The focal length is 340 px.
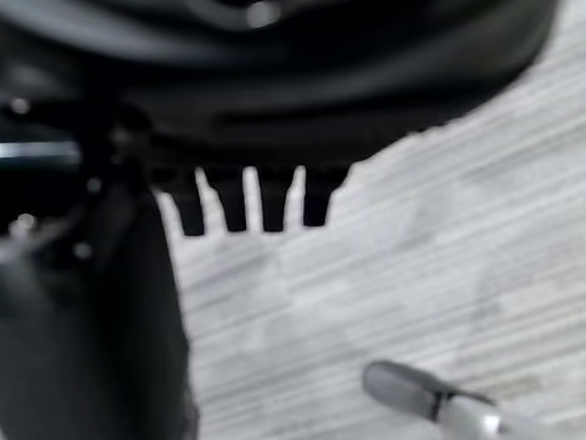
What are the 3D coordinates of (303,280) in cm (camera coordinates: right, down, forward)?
(1.9, 11.4, 64.6)

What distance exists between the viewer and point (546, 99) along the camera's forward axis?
0.60m

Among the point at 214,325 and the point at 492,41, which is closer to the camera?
the point at 492,41

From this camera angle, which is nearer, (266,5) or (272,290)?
(266,5)

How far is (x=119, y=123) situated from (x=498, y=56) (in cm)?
8.1

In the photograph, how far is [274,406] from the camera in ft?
2.07

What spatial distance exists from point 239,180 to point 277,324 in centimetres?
58.3

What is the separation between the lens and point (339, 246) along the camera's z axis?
638mm

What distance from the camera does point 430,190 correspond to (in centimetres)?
62.0

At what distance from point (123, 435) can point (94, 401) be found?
11 mm

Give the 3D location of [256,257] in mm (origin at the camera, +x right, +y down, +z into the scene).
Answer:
(-72, 74, 675)

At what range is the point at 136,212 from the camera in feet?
0.21

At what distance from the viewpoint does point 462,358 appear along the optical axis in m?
0.58

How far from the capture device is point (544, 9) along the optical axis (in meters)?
0.10

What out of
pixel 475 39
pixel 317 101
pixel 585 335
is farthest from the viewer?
pixel 585 335

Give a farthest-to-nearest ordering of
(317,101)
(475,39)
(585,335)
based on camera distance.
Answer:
(585,335) → (475,39) → (317,101)

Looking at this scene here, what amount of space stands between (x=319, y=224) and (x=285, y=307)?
494mm

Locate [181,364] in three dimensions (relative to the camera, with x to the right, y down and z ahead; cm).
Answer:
(-2.6, 3.4, 7.8)

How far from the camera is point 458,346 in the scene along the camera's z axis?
22.78 inches

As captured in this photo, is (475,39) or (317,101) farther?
(475,39)

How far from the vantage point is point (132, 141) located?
66 mm

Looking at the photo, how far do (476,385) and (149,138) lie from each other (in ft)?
2.16

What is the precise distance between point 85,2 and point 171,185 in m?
0.05
